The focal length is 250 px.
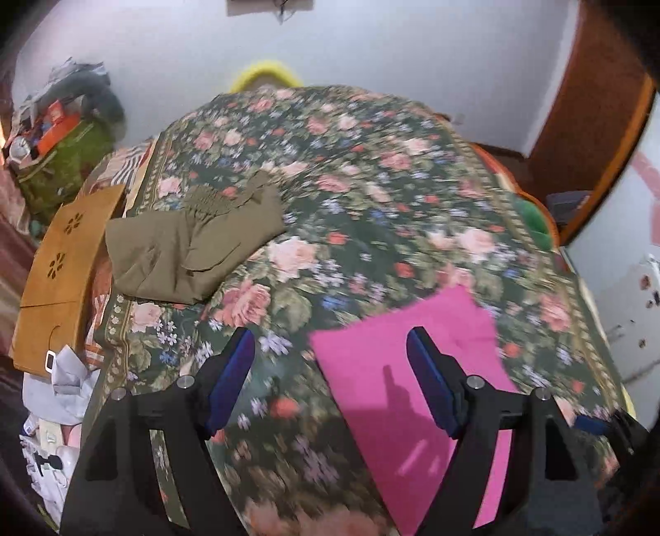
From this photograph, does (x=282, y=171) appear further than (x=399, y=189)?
Yes

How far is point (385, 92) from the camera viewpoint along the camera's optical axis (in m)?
1.208

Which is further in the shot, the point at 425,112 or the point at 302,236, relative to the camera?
the point at 425,112

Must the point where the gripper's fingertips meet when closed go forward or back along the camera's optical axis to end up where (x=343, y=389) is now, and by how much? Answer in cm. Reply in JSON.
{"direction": "forward", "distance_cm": 4.8}

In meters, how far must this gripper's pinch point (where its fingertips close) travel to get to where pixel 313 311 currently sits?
0.113

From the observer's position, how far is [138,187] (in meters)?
0.422

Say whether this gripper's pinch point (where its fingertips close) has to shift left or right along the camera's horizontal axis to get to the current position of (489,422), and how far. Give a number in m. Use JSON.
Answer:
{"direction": "right", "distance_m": 0.046}

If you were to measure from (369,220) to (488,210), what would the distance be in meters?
0.213

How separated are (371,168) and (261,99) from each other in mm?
369

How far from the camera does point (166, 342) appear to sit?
0.919ft

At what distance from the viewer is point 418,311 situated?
0.738 feet

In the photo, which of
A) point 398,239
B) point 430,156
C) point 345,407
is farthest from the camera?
point 430,156

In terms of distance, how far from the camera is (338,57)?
99.6cm

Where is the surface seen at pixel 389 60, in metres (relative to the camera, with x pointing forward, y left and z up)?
(1.030, -0.322, 1.134)

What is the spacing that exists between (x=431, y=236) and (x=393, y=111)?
1.194 feet

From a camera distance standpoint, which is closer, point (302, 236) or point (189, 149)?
point (302, 236)

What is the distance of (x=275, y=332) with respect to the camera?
0.224 m

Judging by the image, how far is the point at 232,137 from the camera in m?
0.483

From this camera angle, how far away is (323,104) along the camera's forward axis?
537 mm

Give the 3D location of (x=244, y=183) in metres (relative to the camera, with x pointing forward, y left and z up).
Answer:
(0.460, 0.170, 0.163)

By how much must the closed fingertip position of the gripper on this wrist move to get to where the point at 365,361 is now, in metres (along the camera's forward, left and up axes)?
(0.063, -0.028, -0.042)

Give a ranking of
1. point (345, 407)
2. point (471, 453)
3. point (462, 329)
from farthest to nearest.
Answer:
point (462, 329)
point (345, 407)
point (471, 453)

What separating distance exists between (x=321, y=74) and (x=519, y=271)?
1333mm

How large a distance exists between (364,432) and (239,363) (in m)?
0.117

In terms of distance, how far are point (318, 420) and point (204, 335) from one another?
0.137 meters

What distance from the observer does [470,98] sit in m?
1.245

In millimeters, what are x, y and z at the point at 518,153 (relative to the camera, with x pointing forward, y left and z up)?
(1667, -1706, 1025)
